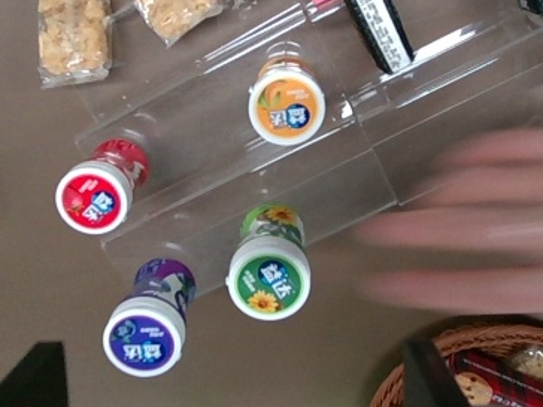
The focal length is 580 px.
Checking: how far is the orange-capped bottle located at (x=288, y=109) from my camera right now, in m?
0.407 m.

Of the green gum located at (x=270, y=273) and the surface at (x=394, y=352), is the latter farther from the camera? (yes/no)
Yes

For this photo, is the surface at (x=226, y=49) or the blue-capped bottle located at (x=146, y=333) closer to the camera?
The blue-capped bottle located at (x=146, y=333) is in front.

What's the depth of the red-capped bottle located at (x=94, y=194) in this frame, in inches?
The depth is 17.1 in.

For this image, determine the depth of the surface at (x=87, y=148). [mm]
It's roughly 600 mm from the lens.

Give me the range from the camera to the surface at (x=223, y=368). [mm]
About 691 mm from the camera.

